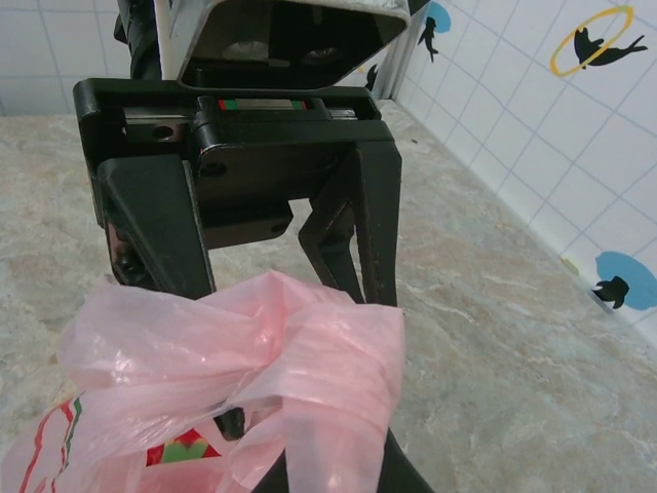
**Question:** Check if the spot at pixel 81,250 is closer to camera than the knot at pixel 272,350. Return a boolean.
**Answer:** False

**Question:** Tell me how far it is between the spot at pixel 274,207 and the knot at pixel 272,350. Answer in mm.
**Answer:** Approximately 80 mm

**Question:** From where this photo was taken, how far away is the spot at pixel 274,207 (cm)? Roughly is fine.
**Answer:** Approximately 16 cm

